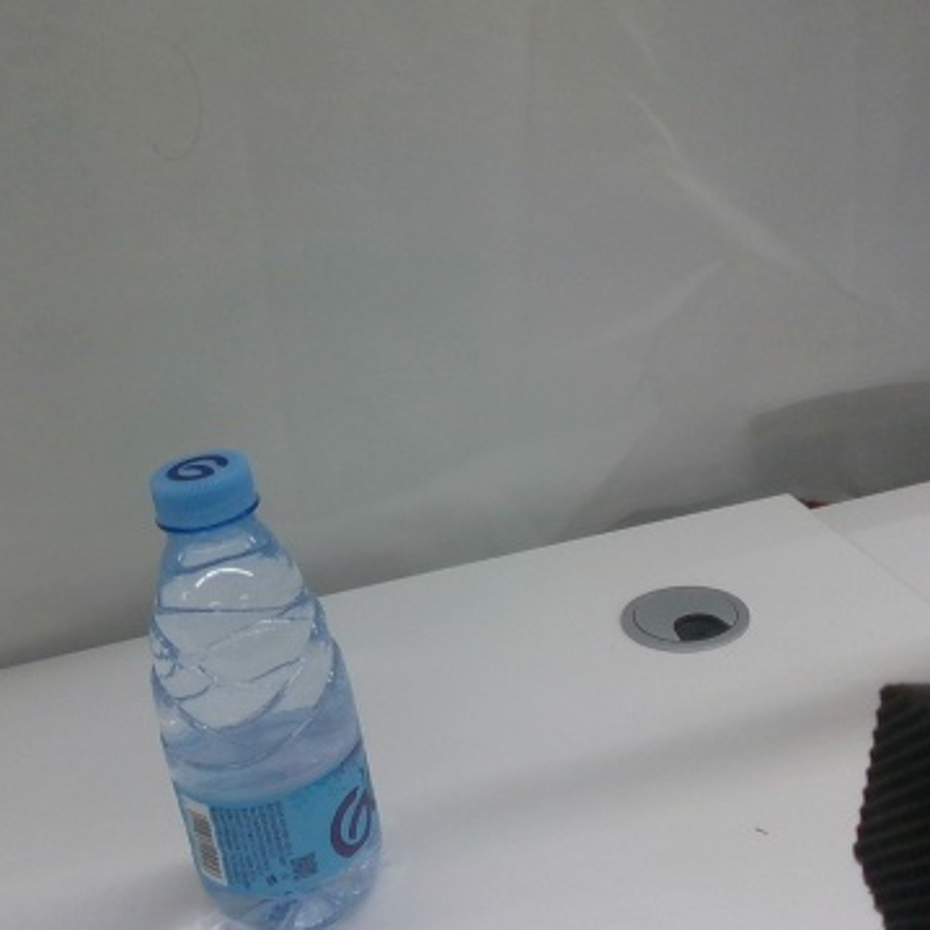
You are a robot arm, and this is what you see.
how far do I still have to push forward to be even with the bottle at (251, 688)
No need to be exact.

0.22m

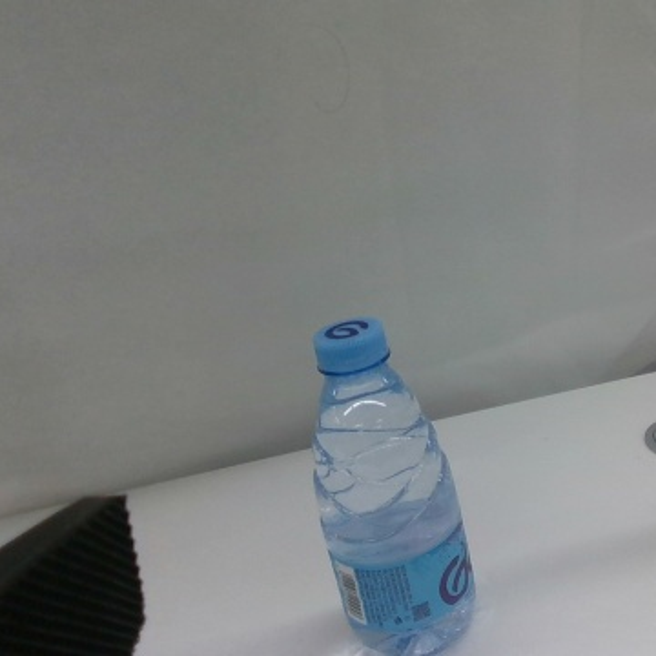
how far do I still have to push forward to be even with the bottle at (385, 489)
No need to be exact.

0.22m

